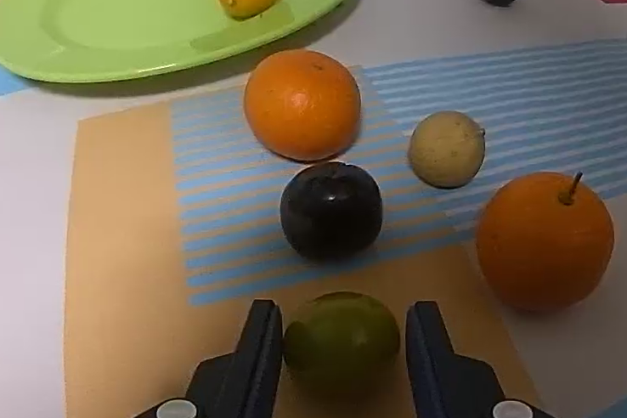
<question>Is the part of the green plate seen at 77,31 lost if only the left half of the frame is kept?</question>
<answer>no</answer>
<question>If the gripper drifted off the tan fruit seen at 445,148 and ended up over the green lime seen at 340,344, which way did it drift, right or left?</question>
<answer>left</answer>
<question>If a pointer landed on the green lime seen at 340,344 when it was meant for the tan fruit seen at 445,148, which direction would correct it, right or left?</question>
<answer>right</answer>
